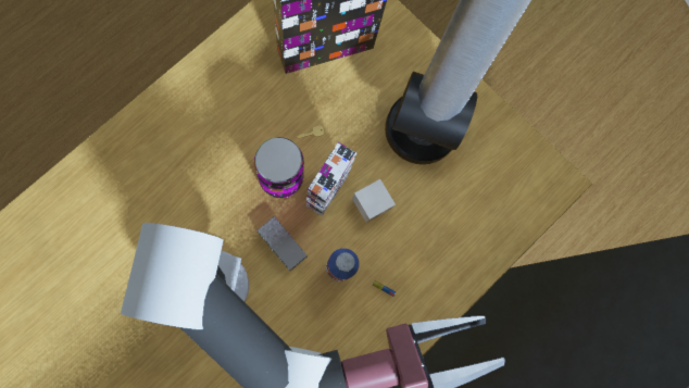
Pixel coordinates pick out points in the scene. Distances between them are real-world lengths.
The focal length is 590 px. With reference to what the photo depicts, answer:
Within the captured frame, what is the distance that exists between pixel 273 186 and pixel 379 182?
0.652 ft

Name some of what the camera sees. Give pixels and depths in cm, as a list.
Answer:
- box (330,4): 94.1 cm
- jar (279,166): 98.4 cm
- block (282,243): 106.3 cm

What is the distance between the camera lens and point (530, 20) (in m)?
2.262

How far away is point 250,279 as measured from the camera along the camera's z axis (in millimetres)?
1075

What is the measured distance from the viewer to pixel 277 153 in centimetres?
98.8

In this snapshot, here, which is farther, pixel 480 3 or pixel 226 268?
pixel 226 268

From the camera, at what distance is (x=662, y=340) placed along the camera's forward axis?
2.742 ft

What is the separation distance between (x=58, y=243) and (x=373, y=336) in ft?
1.980

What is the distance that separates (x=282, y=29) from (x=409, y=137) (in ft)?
1.015

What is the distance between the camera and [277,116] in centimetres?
113.7

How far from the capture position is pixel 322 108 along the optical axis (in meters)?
1.148

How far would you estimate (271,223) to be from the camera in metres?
1.069

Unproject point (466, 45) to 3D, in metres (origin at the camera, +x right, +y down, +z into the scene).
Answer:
(0.166, -0.204, 0.819)

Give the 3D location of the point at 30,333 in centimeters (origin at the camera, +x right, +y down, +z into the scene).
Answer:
(-56.3, 25.0, 102.7)

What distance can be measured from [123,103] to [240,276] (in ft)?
4.270

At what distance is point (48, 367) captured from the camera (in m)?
1.019

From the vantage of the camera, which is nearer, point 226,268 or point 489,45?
point 489,45

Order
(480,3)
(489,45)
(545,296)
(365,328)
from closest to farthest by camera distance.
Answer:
(480,3) → (489,45) → (365,328) → (545,296)
